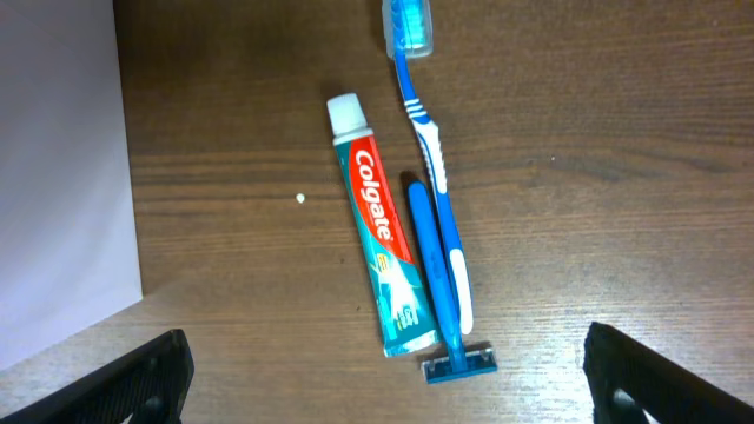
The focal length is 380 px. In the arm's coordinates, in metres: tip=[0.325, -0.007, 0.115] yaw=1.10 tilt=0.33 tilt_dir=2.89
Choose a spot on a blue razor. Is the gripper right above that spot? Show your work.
Blue razor: at (464, 364)
Spot straight below the gripper: (389, 255)
Error right in the image ≈ 0.042 m
Error up in the image ≈ -0.064 m
Image right, in the arm's axes = (cos(yaw), sin(yaw)) = (cos(1.10), sin(1.10)) = (0.454, 0.891)
Image up, in the arm's axes = (-sin(yaw), cos(yaw)) = (-0.891, 0.454)
Move = error right × image right + error up × image up = 0.042 × (0.454, 0.891) + (-0.064) × (-0.891, 0.454) = (0.076, 0.008) m
New position = tip + move = (0.325, -0.007) + (0.076, 0.008) = (0.401, 0.001) m
Distance to move = √(0.076² + 0.008²) = 0.076 m
Lined up (within 0.02 m)? 0.076 ≥ 0.02, so no
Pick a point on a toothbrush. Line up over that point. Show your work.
Toothbrush: at (404, 46)
Spot straight below the gripper: (389, 255)
Error right in the image ≈ 0.007 m
Error up in the image ≈ 0.108 m
Image right, in the arm's axes = (cos(yaw), sin(yaw)) = (cos(1.10), sin(1.10)) = (0.454, 0.891)
Image up, in the arm's axes = (-sin(yaw), cos(yaw)) = (-0.891, 0.454)
Move = error right × image right + error up × image up = 0.007 × (0.454, 0.891) + 0.108 × (-0.891, 0.454) = (-0.093, 0.055) m
New position = tip + move = (0.325, -0.007) + (-0.093, 0.055) = (0.232, 0.048) m
Distance to move = √((-0.093)² + 0.055²) = 0.108 m
Already lined up (within 0.02 m)? 0.108 ≥ 0.02, so no
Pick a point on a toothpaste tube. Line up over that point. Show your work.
Toothpaste tube: at (407, 318)
Spot straight below the gripper: (389, 255)
Error right in the image ≈ 0.010 m
Error up in the image ≈ -0.035 m
Image right, in the arm's axes = (cos(yaw), sin(yaw)) = (cos(1.10), sin(1.10)) = (0.454, 0.891)
Image up, in the arm's axes = (-sin(yaw), cos(yaw)) = (-0.891, 0.454)
Move = error right × image right + error up × image up = 0.010 × (0.454, 0.891) + (-0.035) × (-0.891, 0.454) = (0.036, -0.007) m
New position = tip + move = (0.325, -0.007) + (0.036, -0.007) = (0.361, -0.014) m
Distance to move = √(0.036² + (-0.007)²) = 0.037 m
Already lined up (within 0.02 m)? 0.037 ≥ 0.02, so no
